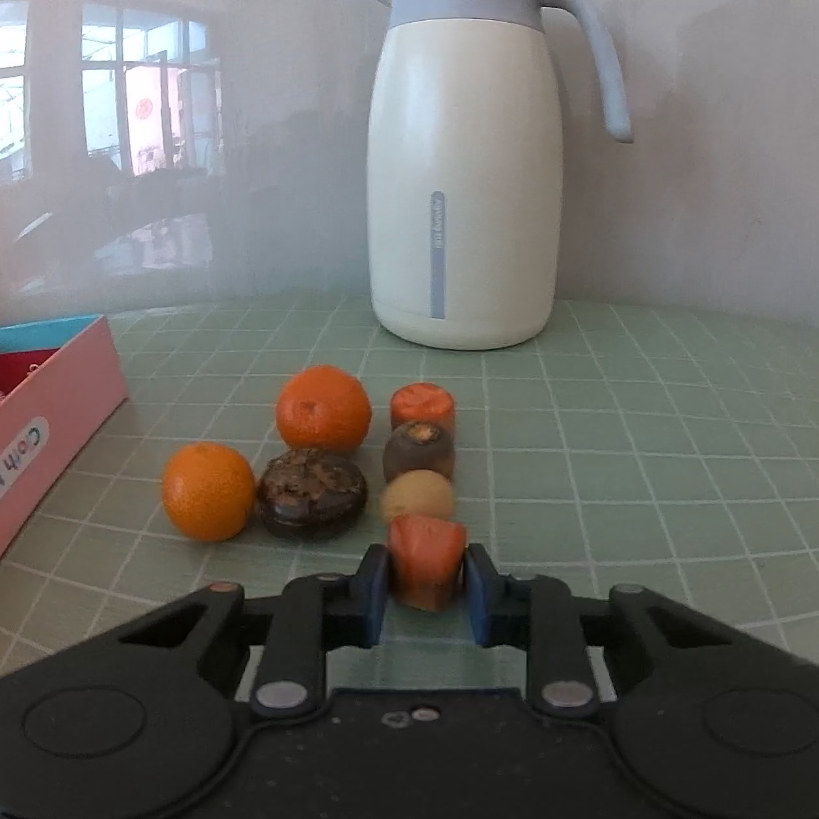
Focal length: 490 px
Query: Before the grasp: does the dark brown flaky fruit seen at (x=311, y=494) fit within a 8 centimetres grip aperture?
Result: Yes.
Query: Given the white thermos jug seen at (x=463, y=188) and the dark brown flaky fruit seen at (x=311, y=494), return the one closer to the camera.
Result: The dark brown flaky fruit.
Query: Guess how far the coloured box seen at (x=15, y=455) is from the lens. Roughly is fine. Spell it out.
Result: Seventeen centimetres.
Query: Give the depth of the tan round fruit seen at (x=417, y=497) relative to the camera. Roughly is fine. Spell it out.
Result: Sixteen centimetres.
